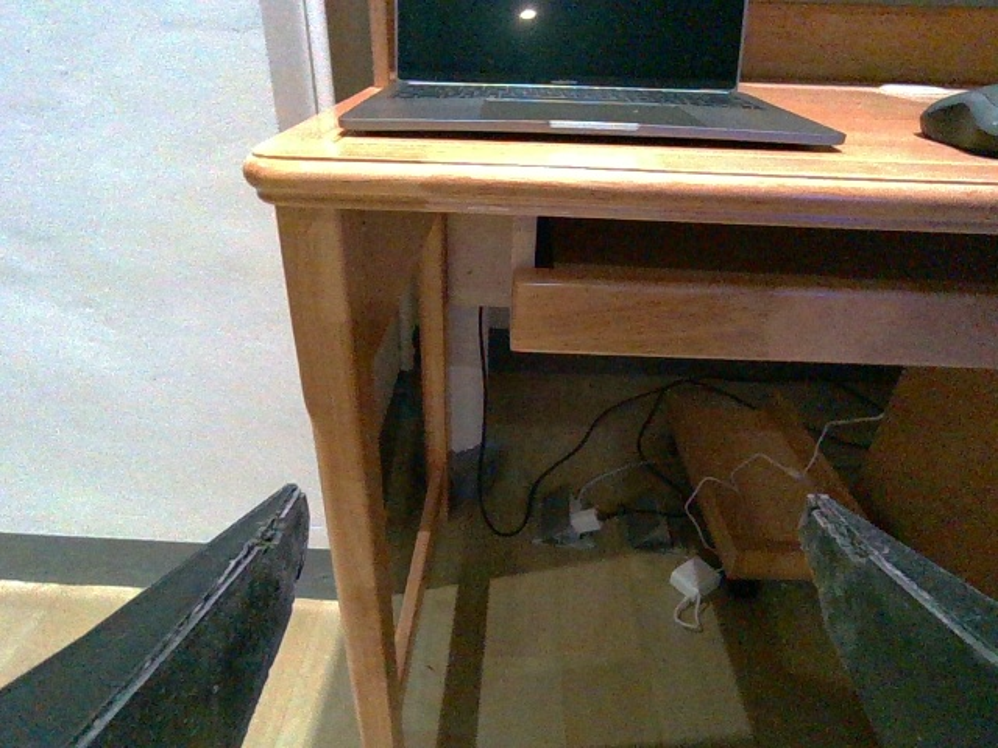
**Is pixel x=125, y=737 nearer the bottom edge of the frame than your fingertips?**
yes

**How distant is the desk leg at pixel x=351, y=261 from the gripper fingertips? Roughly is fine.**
30 cm

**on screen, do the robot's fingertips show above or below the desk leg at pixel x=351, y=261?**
below

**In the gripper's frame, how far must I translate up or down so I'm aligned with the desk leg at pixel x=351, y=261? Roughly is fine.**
down: 5 cm

